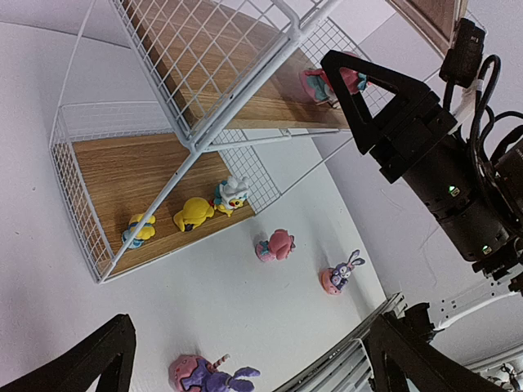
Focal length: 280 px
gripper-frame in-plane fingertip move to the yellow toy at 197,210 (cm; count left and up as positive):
[7, -8]
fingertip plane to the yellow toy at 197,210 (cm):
24
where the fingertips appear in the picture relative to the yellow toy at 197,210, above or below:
below
